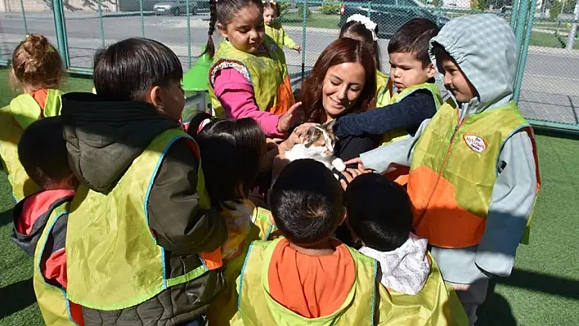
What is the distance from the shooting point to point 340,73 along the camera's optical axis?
8.23 feet

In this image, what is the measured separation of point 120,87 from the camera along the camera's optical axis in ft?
5.41

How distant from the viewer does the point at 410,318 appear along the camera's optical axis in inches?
77.4

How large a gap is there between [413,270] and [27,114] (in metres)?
2.52

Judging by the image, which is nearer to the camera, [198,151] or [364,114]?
[198,151]

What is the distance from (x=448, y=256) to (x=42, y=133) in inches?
73.9

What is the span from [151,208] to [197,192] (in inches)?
6.7

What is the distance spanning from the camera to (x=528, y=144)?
75.0 inches

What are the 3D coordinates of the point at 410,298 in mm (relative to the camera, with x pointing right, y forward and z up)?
(512, 1989, -573)

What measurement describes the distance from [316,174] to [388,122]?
0.75m

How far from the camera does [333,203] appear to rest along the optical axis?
1813mm

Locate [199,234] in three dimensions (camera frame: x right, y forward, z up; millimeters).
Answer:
(-305, 1604, -245)

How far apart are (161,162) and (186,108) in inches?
116

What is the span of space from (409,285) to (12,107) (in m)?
2.67

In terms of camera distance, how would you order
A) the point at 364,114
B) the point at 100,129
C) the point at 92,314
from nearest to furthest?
the point at 100,129 → the point at 92,314 → the point at 364,114

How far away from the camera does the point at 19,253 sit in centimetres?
349

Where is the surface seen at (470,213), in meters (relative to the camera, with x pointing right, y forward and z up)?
(0.79, 2.06, -0.22)

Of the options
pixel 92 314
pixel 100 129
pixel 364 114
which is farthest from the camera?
pixel 364 114

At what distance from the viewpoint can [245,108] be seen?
267 centimetres

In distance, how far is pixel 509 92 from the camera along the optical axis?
203 cm

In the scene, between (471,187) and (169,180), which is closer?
(169,180)

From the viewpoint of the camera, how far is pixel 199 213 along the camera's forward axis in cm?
161

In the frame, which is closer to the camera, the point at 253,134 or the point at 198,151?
the point at 198,151
